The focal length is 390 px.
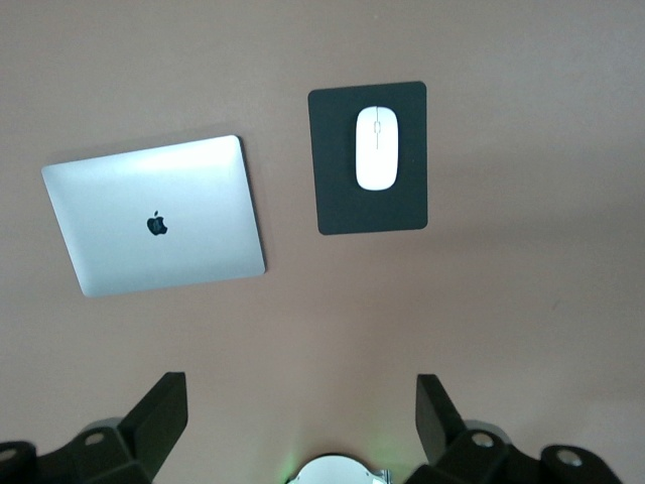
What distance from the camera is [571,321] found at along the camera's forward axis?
0.625m

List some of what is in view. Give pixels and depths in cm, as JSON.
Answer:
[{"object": "closed silver laptop", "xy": [156, 214], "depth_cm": 59.1}, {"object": "white mouse", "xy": [377, 148], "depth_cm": 53.6}, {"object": "black mat", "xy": [339, 208], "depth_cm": 58.8}]

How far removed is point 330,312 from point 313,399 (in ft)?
0.560

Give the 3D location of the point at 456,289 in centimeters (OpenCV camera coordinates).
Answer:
(20.6, 6.9, 61.8)

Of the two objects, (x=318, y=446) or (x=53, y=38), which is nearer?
(x=53, y=38)

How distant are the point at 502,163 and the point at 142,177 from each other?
0.528 metres

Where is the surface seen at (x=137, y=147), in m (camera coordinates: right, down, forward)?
(-0.277, -0.145, 0.572)

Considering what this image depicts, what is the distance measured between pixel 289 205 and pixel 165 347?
12.89 inches

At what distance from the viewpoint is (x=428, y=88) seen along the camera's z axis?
1.768 feet

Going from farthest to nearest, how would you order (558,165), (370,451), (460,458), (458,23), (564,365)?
1. (370,451)
2. (564,365)
3. (558,165)
4. (458,23)
5. (460,458)

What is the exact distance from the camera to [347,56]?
531 mm

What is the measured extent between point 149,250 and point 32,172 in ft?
0.681

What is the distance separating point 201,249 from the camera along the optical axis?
603mm

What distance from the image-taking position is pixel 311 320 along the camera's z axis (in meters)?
0.639

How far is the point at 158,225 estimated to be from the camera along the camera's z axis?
0.595m

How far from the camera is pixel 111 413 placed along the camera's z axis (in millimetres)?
702

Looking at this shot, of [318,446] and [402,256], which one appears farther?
[318,446]

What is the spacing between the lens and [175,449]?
28.34 inches
